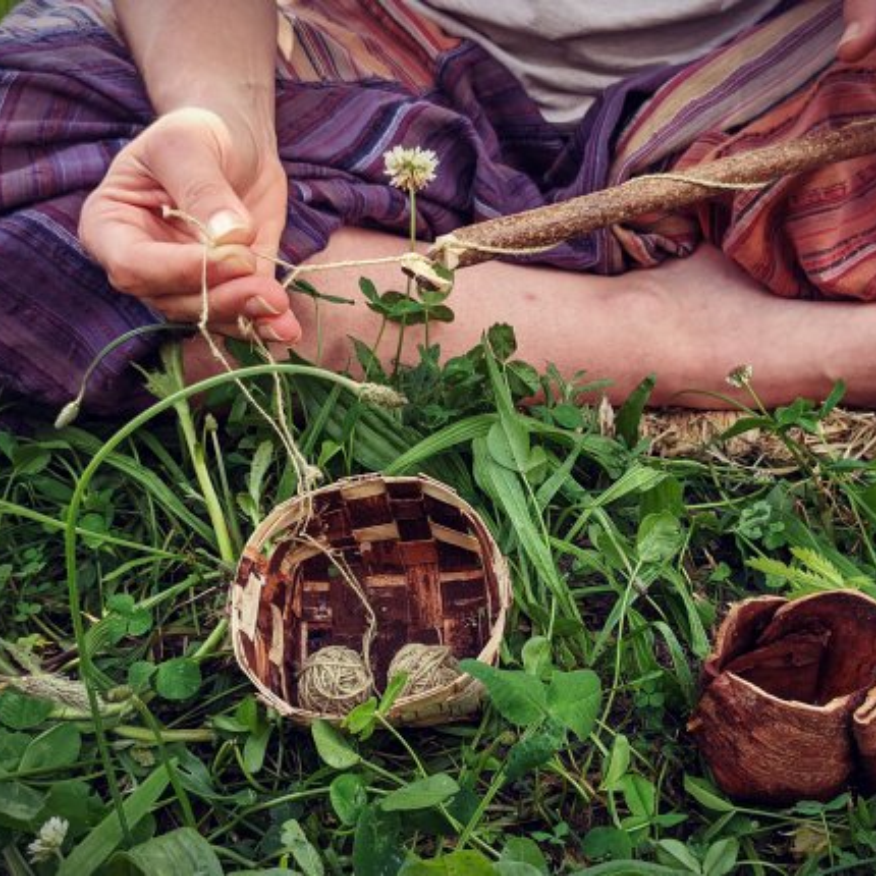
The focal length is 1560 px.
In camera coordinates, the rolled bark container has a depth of 26.9 in.
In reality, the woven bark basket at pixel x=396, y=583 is 5.2 in wide.
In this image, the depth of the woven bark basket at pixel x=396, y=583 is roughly 29.9 in.
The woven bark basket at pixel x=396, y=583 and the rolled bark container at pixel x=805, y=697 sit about 8.0 in from each other.
